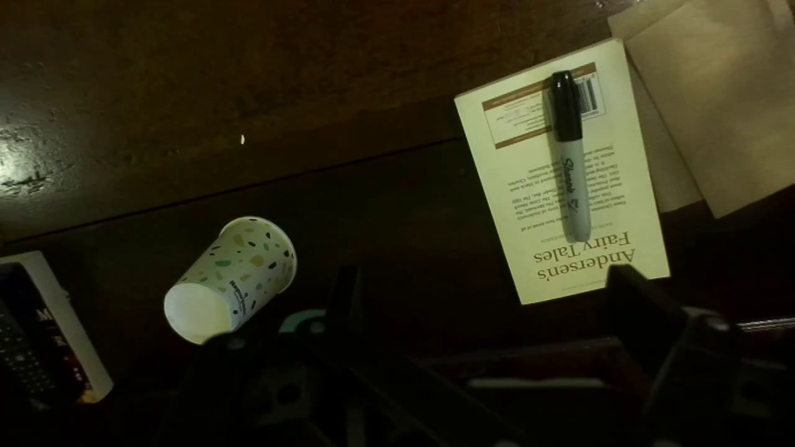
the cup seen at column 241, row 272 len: 5.3 inches
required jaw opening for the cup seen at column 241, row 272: 2.8 inches
